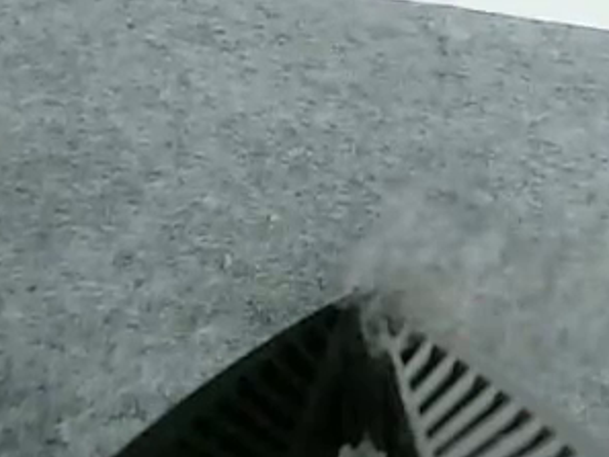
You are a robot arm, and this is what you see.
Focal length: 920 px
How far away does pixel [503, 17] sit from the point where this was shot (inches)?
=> It's 18in away.
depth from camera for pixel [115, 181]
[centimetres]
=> Pixel [115, 181] sits about 31cm away.
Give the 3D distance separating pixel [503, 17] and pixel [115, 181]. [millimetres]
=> Looks like 227mm.
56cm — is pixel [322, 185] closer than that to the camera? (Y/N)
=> Y
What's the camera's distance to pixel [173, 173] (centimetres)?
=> That's 32cm.
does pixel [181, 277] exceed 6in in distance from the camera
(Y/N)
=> Y
